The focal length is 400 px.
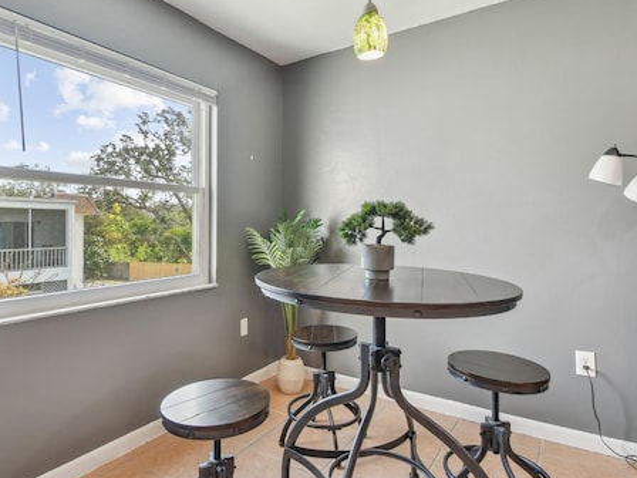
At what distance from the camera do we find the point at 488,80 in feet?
8.30

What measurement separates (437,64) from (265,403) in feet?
7.69

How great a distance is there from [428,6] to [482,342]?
2110 mm

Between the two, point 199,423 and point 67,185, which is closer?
point 199,423

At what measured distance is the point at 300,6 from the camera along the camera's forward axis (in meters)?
2.38

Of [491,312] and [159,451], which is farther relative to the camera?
[159,451]

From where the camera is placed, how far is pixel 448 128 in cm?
266

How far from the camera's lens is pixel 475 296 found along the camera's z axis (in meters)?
1.35

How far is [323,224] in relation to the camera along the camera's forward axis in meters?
3.13

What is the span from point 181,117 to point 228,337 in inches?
60.8

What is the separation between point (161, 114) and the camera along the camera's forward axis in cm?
233

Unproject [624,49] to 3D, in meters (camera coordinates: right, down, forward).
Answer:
(1.61, -1.01, 2.20)

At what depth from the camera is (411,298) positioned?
1.31m

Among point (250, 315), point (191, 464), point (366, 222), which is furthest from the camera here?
point (250, 315)

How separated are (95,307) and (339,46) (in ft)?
7.98

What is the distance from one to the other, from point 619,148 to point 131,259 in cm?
272

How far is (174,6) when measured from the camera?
7.47 feet

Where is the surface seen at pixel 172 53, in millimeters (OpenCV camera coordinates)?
(-899, -1139, 2295)

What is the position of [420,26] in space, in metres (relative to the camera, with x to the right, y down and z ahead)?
(0.68, -1.46, 2.70)

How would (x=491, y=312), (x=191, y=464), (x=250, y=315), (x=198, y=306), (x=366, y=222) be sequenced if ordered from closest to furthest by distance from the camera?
(x=491, y=312) → (x=366, y=222) → (x=191, y=464) → (x=198, y=306) → (x=250, y=315)

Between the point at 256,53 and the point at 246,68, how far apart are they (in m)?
0.20

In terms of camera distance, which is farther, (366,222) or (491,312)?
(366,222)

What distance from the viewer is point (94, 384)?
6.36 feet
